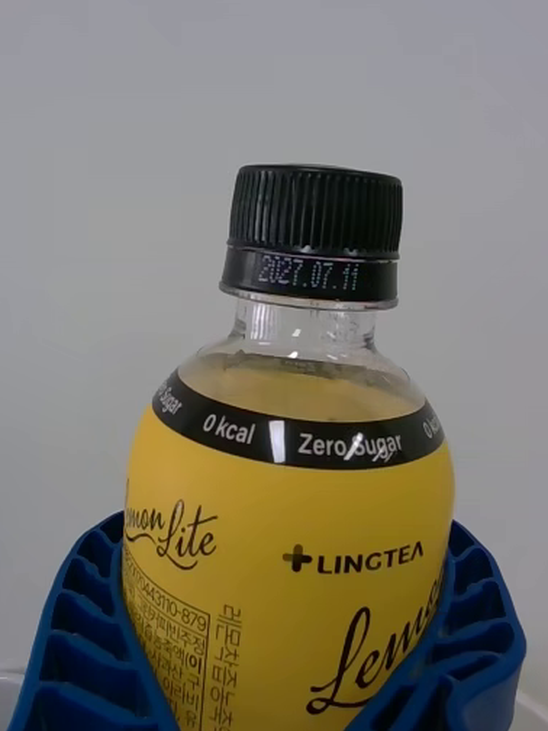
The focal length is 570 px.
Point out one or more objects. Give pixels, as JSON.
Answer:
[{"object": "black cap", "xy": [315, 231]}]

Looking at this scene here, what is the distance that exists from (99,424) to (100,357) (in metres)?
0.036

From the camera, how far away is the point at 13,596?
1.032 ft

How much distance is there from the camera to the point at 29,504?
30.5 cm

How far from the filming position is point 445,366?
286mm

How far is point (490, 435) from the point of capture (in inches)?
11.50

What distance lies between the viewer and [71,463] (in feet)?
0.987

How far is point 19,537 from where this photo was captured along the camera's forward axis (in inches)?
12.14

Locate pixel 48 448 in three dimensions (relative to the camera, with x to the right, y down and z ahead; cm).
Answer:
(-12.0, 4.4, 29.9)

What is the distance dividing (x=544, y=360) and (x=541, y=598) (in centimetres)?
12.7

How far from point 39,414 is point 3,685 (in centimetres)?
15.9

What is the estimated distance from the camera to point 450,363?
0.285 meters

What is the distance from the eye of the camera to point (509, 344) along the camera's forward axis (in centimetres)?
28.2

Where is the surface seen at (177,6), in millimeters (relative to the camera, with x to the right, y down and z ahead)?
(-45, -170, 256)
